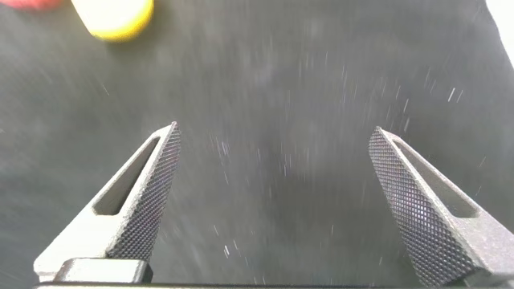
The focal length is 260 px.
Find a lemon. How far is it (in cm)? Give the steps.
Position in the image: (112, 16)
Endpoints: (82, 20), (149, 20)
Size in pixels = 149 - 82 = 67 px
Actual size ≈ 5.9 cm
Distance = focal length * actual size / size in pixels = 260 * 5.9 / 67 = 22.9 cm
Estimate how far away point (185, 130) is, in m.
0.22
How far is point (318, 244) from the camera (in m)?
0.19
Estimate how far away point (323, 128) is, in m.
0.22
